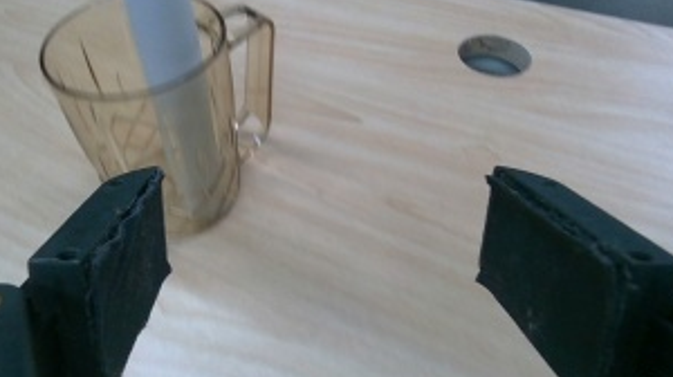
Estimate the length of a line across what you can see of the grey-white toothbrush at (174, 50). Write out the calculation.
Physical span ≈ 2.3 cm
Edges: (142, 58), (201, 45)
Span in the image = √((201 - 142)² + (58 - 45)²) = 60 px
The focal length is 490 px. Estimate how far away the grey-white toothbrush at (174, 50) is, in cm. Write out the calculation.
Depth = focal length × physical span / span in the image = 490 × 2.3 / 60 = 18.8 cm
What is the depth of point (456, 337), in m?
0.214
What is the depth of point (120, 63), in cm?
23.2
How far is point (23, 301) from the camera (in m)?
0.065
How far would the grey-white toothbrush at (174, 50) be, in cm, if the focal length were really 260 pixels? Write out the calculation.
Depth = focal length × physical span / span in the image = 260 × 2.3 / 60 = 10.0 cm
